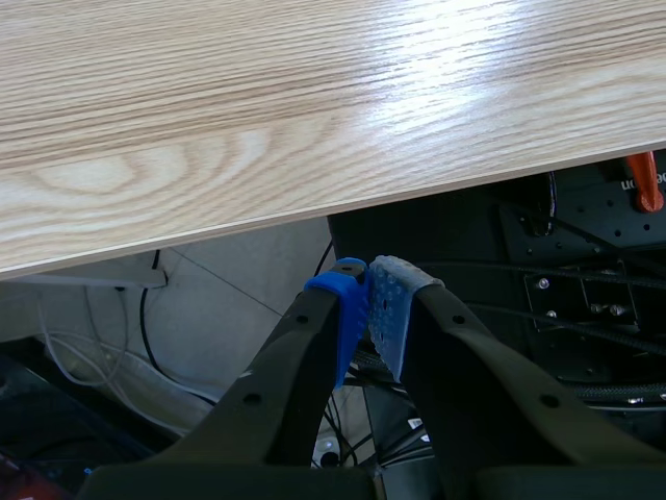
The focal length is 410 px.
In this picture, how far from the camera is the worktop located at (313, 105)? 6.2 inches.
Is the spot at (171, 196) in excess of 10 inches from the lens? (yes/no) No.
distance from camera to the spot at (597, 40)? 6.6 inches.
In terms of distance from the camera, by what margin does the spot at (68, 331) exceed the spot at (501, 178)? 27.4 inches.
Less than 12 inches from the camera: is that where the spot at (433, 88) is? (yes/no) Yes.
